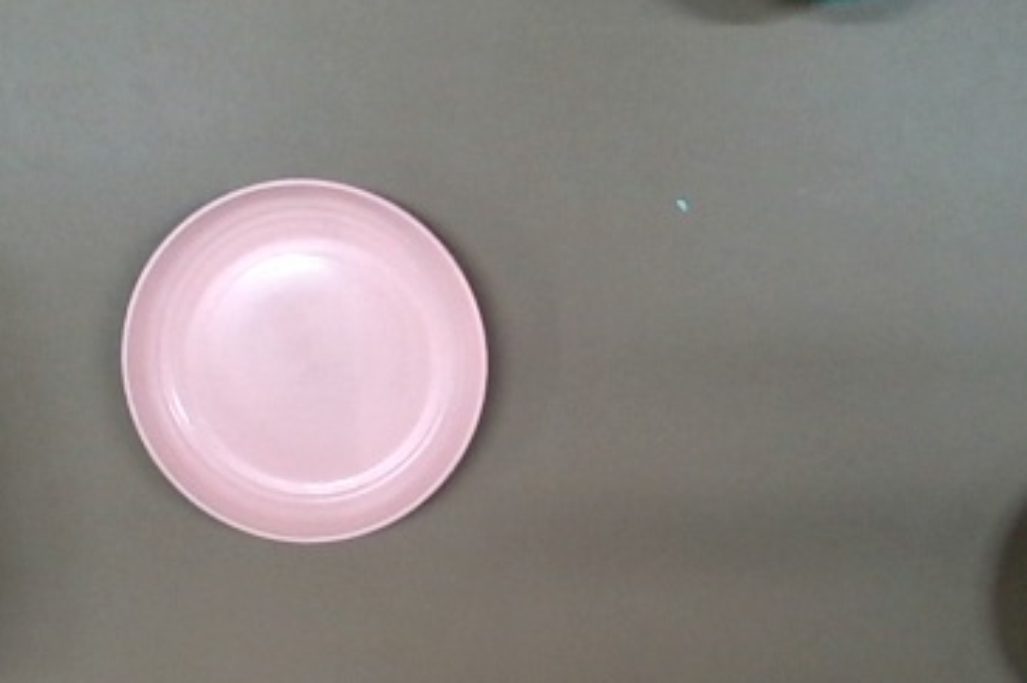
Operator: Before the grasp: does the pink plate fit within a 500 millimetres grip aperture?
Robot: Yes.
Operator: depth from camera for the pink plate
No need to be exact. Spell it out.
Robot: Six hundred ten millimetres.
